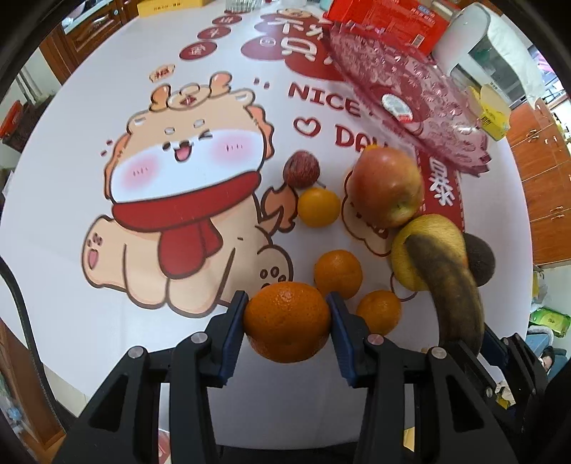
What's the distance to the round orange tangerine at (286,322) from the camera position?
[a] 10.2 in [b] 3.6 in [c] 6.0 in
[b] 3.6 in
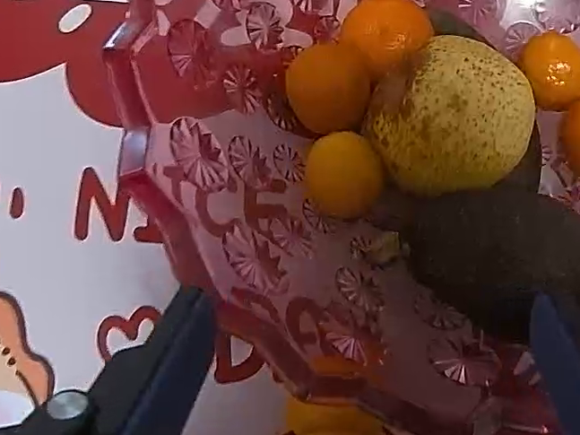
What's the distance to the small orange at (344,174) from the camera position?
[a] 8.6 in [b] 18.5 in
[a] 8.6 in
